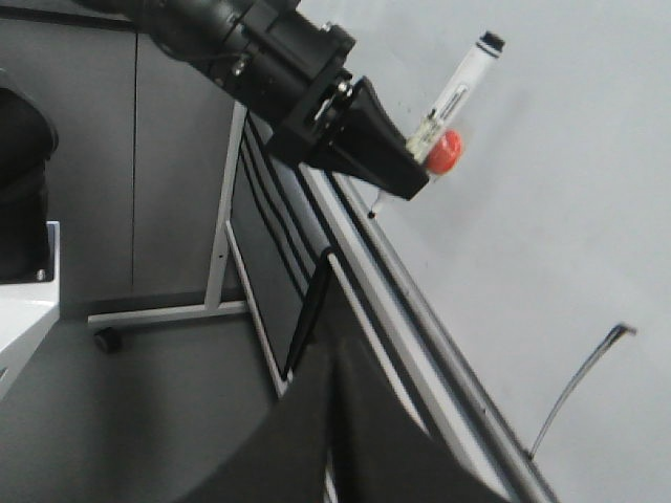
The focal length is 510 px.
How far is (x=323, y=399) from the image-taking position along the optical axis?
0.279 feet

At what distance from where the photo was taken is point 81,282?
1.145m

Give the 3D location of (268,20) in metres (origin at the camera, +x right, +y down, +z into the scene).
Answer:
(-0.037, -0.115, 0.270)

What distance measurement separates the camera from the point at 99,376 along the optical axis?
1.170 m

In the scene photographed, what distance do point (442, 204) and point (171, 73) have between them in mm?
638

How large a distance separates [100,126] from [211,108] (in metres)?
0.191

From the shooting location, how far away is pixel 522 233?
34.0 centimetres

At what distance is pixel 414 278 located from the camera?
45.9 centimetres

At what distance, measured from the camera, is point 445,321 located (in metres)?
0.422

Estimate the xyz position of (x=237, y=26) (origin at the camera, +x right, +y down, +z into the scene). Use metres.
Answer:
(-0.053, -0.111, 0.268)

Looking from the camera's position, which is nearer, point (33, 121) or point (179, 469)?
point (33, 121)

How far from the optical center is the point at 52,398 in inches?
43.59

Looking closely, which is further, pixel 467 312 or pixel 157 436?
pixel 157 436

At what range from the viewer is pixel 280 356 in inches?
31.81

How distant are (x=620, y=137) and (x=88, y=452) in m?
1.113

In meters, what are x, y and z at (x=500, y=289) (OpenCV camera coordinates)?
(0.113, 0.034, 0.362)

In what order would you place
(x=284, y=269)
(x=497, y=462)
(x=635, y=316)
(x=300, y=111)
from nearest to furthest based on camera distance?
(x=300, y=111) < (x=635, y=316) < (x=497, y=462) < (x=284, y=269)

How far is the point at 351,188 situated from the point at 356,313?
0.455 ft

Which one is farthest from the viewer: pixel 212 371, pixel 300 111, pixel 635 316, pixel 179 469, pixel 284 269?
pixel 212 371

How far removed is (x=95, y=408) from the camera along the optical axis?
1113 millimetres

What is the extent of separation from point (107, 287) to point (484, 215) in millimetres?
1035

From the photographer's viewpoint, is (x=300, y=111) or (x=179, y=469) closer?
(x=300, y=111)

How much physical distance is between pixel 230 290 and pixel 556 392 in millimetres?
1064
